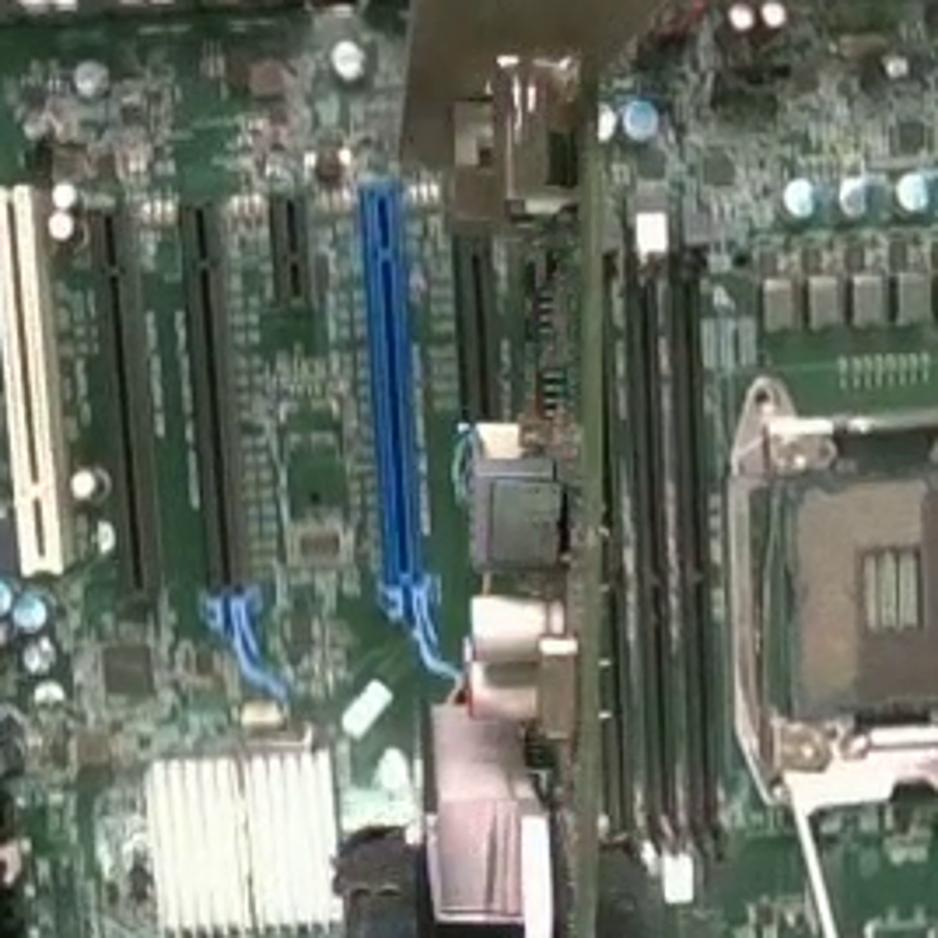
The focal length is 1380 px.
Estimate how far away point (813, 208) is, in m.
0.31
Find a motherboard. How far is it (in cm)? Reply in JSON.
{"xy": [243, 505], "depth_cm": 32.0}
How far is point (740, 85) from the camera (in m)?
0.30
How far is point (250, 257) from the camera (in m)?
0.32
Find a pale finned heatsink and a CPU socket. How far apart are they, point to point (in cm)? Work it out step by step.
Pale finned heatsink: pixel (243, 834), depth ≈ 32.5 cm
CPU socket: pixel (897, 593), depth ≈ 32.7 cm
Gap in the image plane ≈ 16.5 cm
Depth gap = 32.7 - 32.5 = 0.2 cm
Straight-line distance = √(gap in the image plane² + depth gap²) = √(16.5² + 0.2²) = 16.5 cm
